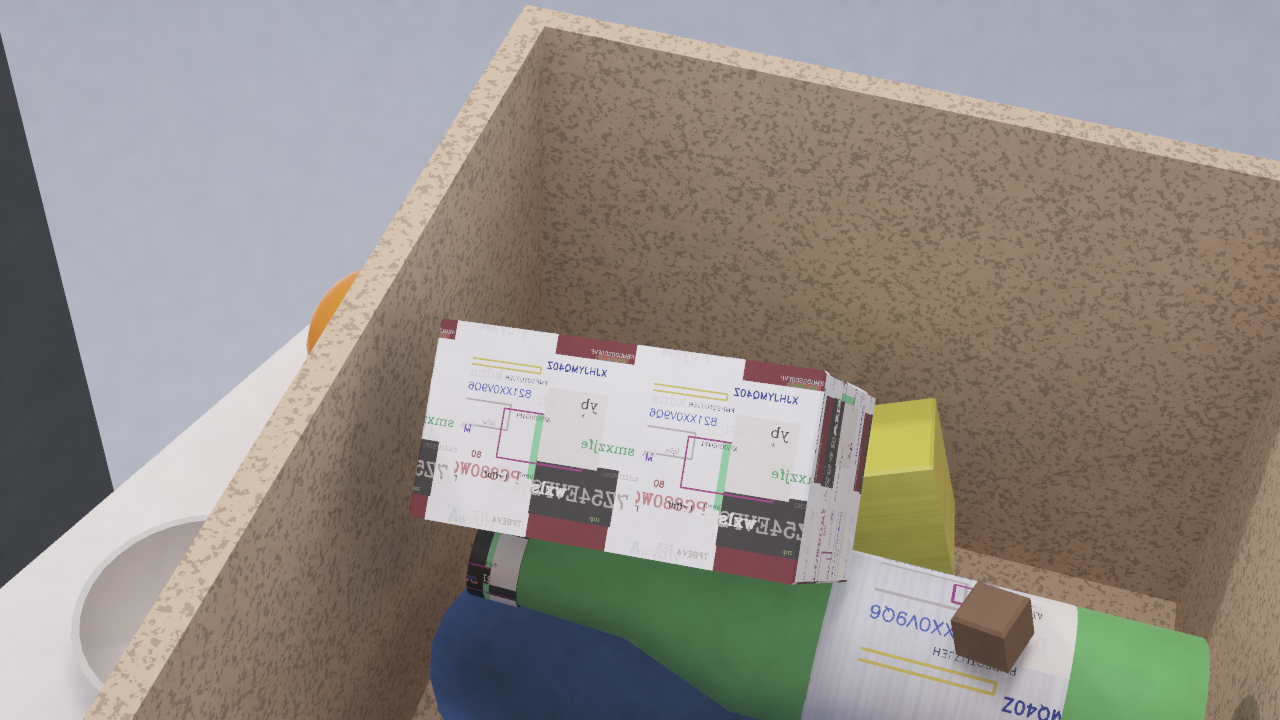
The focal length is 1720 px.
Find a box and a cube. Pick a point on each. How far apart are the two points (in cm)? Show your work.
Box: pixel (644, 452), depth ≈ 47.6 cm
Cube: pixel (992, 626), depth ≈ 50.2 cm
Difference across the image ≈ 11.4 cm
Depth difference = 50.2 - 47.6 = 2.6 cm
Total distance = sqrt(difference across the image^2 + depth difference^2) = sqrt(11.4^2 + 2.6^2) = 11.7 cm
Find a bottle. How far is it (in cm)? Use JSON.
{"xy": [849, 639], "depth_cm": 52.5}
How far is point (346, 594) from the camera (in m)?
0.538
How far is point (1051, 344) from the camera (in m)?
0.641
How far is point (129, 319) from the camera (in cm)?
179.2
